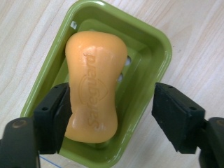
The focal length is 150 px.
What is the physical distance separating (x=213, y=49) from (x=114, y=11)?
0.12m

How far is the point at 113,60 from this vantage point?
99 mm

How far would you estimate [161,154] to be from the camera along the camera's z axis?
17.5 cm

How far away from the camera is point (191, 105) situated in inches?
2.90

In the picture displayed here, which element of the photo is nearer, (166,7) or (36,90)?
(36,90)

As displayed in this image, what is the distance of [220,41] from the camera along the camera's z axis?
0.17 metres

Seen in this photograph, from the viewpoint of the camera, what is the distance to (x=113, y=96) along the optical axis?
4.27 inches

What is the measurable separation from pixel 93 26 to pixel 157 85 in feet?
0.28

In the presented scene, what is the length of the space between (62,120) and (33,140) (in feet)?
0.08

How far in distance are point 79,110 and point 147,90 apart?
61 millimetres

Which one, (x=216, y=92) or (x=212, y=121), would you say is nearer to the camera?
(x=212, y=121)

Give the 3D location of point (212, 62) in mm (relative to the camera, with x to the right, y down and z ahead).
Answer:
(106, -23, 171)

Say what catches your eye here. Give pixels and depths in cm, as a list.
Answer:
- green soap dish (159, 45): 13.0 cm

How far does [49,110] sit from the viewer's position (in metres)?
0.07

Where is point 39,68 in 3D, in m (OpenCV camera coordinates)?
(-0.075, -0.016, 0.151)

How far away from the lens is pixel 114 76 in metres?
0.10

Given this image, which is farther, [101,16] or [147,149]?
[147,149]

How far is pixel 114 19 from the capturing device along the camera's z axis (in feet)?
0.41
